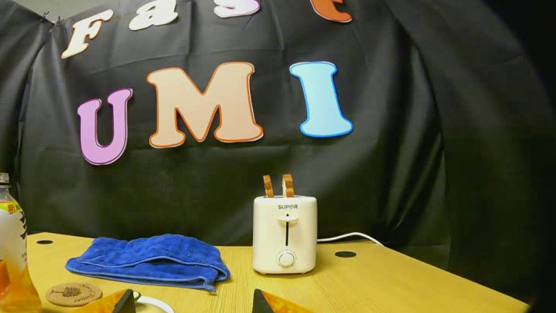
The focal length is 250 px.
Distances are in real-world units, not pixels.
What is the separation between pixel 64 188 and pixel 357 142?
3.502ft

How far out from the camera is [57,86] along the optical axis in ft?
2.405

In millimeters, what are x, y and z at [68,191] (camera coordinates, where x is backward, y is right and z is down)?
(-673, -780, 128)

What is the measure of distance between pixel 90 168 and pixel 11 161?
1.753 feet

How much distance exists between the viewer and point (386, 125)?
0.727 m

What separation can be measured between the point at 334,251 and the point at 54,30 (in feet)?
5.853

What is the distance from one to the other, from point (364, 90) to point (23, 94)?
1.525 meters

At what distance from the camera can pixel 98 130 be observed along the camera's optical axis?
28.05 inches

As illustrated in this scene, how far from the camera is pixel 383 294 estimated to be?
12.37 inches

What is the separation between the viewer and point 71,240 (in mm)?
521

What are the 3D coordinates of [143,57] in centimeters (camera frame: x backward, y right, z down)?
(-76.3, -46.5, -45.2)

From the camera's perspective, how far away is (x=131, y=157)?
2.328ft

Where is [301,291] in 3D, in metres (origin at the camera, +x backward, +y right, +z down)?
(-0.348, 0.054, 0.242)

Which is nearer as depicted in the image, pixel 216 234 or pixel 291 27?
pixel 216 234

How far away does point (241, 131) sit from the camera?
737mm

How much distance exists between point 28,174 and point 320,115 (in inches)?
48.35

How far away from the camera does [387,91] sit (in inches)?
29.33

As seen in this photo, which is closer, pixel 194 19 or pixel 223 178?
pixel 223 178

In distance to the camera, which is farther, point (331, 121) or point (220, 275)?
point (331, 121)

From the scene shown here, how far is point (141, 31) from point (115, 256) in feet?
3.144

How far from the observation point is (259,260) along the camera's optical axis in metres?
0.426
